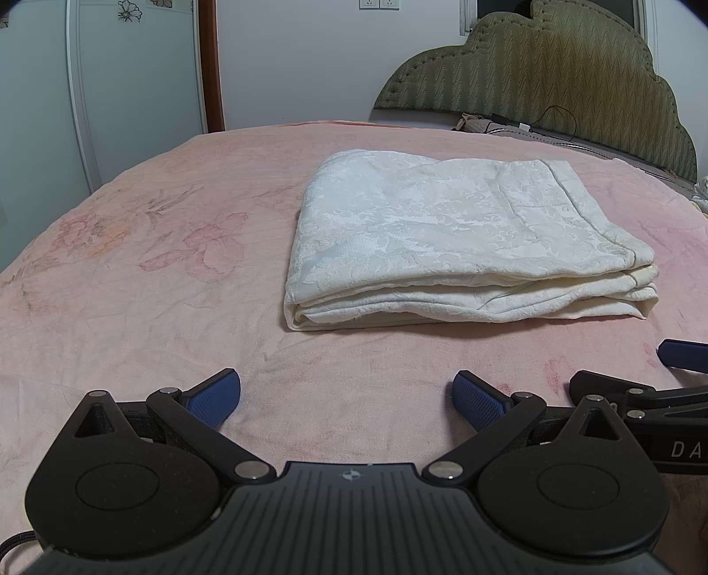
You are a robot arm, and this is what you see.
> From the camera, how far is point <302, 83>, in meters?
1.280 meters
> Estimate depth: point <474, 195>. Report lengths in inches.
9.1 inches
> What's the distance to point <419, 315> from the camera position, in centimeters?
16.7 centimeters
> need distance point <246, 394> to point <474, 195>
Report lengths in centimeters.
20.8 centimeters
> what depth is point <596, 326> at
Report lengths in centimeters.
16.1 centimeters
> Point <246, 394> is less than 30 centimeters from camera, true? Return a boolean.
true
